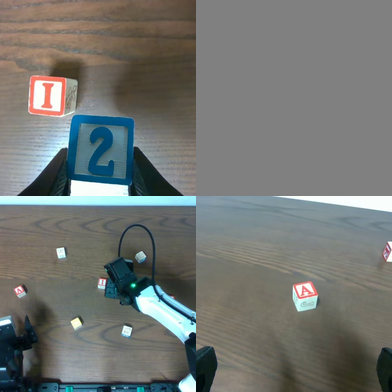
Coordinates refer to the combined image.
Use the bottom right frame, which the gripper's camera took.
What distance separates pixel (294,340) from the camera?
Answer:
23.6 centimeters
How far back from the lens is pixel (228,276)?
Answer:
31.6 centimeters
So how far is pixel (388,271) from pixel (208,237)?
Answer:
38.8 centimeters
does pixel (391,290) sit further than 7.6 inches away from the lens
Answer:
yes
